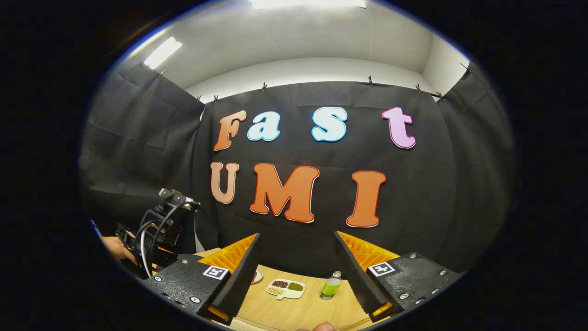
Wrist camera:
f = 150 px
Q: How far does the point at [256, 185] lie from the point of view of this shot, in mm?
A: ~772 millimeters
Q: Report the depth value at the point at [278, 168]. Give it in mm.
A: ~750 millimeters
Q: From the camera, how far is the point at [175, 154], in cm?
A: ~80.9 centimeters
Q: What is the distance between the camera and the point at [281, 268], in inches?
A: ~25.7 inches
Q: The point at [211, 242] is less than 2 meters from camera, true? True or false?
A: True
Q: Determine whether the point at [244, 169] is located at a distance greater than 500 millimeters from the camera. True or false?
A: True
